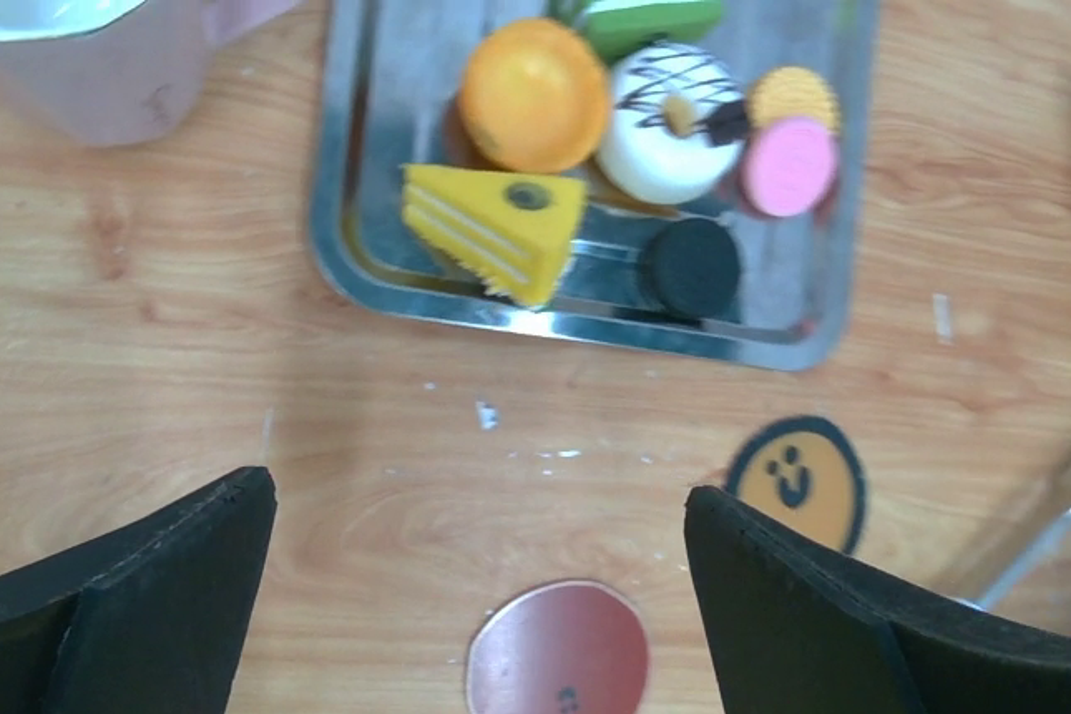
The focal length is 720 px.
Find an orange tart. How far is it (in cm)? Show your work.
Pixel: (532, 92)
Edge pixels: (457, 95), (610, 95)
Span in the image = 610 - 457 = 153 px
Real span ≈ 6.4 cm
Distance from the camera = focal length × real span / span in the image = 720 × 6.4 / 153 = 30.1 cm
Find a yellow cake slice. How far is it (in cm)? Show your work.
Pixel: (495, 216)
Edge pixels: (486, 286), (496, 171)
Span in the image = √((496 - 486)² + (286 - 171)²) = 115 px
Real span ≈ 4.5 cm
Distance from the camera = focal length × real span / span in the image = 720 × 4.5 / 115 = 28.2 cm
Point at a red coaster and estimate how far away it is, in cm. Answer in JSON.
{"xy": [557, 665], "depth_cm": 32.4}
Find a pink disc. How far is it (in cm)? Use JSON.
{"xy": [789, 163], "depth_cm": 33.4}
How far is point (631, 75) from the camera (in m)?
0.30
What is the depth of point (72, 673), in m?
0.08
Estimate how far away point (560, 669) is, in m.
0.32
